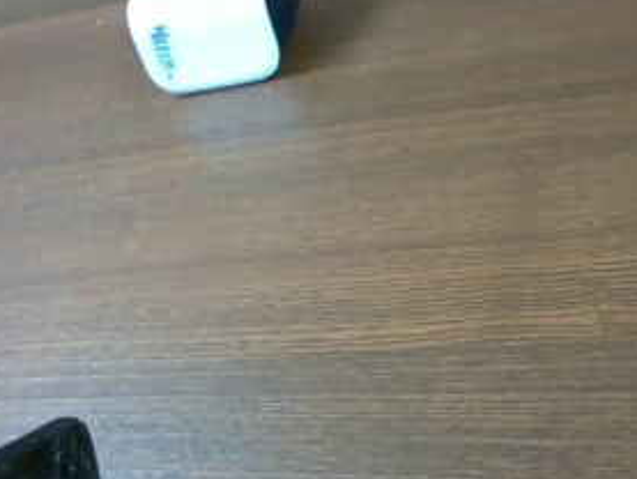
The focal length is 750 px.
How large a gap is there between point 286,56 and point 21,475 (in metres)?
0.43

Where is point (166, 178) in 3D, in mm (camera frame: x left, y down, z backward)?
(80, -34, -428)

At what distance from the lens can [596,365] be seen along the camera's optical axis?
0.25 m

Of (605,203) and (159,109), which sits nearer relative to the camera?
(605,203)

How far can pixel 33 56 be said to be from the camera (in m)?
0.63

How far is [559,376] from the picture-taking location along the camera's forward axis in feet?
0.82

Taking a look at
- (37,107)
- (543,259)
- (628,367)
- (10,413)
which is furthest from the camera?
(37,107)

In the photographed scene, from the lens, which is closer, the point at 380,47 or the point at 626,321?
the point at 626,321

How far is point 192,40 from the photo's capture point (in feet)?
1.51

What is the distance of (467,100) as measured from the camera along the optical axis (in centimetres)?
38.6

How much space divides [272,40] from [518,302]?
250 millimetres

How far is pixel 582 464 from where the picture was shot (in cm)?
22.4

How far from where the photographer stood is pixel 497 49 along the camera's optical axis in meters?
0.41

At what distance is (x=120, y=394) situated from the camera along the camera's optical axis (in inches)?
12.51

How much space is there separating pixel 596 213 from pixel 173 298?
0.19 m

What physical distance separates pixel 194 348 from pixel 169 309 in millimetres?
31

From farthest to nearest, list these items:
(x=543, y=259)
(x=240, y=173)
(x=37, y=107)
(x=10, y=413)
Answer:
(x=37, y=107), (x=240, y=173), (x=10, y=413), (x=543, y=259)

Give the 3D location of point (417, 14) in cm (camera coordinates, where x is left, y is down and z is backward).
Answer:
(-6.5, -14.7, -47.6)

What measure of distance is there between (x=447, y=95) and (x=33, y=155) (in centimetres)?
26.4

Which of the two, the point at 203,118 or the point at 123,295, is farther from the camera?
the point at 203,118

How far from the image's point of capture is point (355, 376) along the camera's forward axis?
0.28m

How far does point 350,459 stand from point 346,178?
155 mm

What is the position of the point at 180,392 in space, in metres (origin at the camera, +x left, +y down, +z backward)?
(0.051, 0.058, -0.307)
